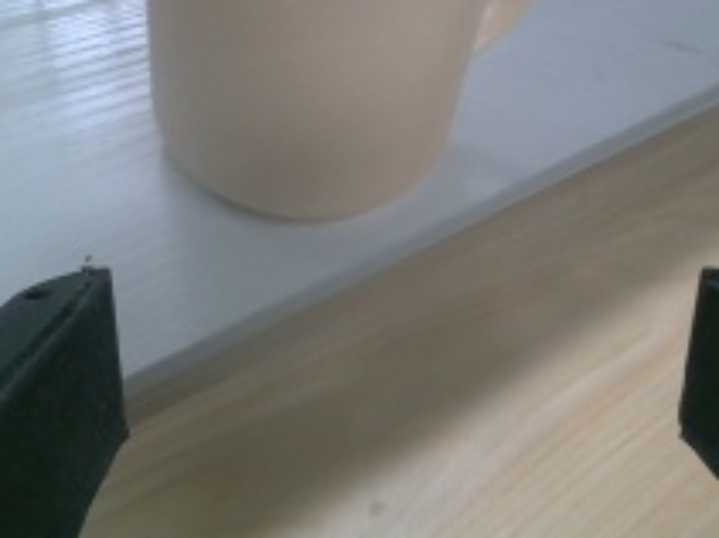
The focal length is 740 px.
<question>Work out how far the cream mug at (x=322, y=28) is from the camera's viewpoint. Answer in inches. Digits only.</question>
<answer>6.0</answer>
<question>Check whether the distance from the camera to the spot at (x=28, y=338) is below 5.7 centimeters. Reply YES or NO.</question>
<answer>NO.</answer>
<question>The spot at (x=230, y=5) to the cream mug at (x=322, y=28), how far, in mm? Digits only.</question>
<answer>20</answer>
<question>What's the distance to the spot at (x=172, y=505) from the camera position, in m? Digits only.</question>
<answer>0.164</answer>
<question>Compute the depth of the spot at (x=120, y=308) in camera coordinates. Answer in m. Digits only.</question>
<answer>0.176</answer>
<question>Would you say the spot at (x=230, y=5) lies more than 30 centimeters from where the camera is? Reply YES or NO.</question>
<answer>NO.</answer>
